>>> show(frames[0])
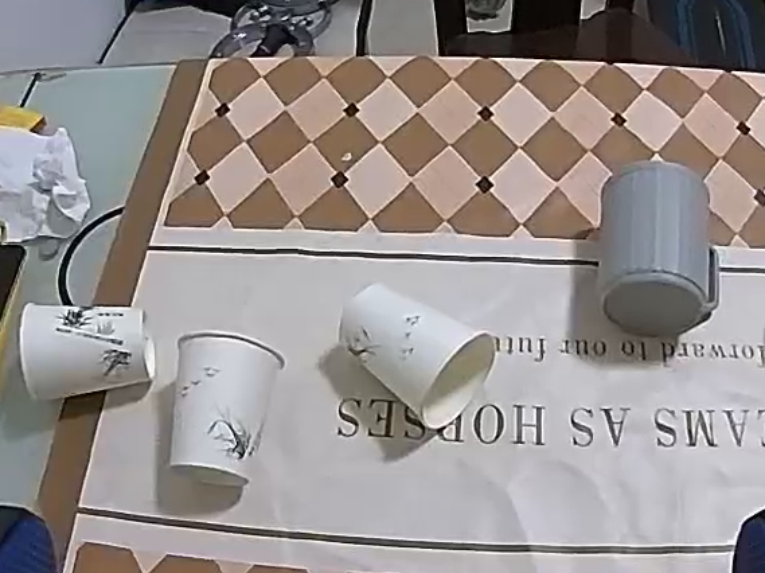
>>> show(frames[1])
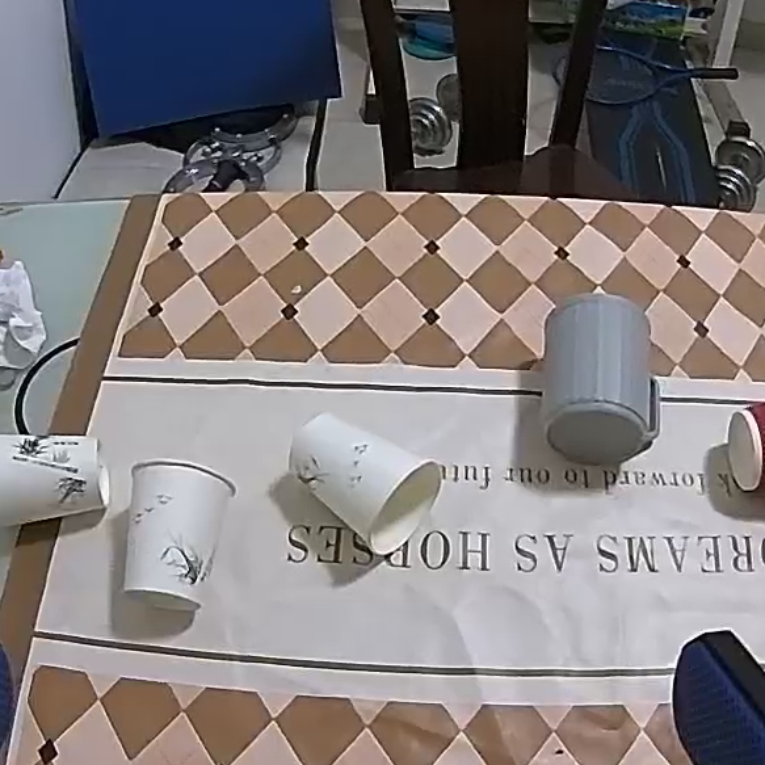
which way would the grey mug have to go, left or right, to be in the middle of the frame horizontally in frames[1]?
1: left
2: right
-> 1
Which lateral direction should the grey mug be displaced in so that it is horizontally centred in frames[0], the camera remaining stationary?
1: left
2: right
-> 1
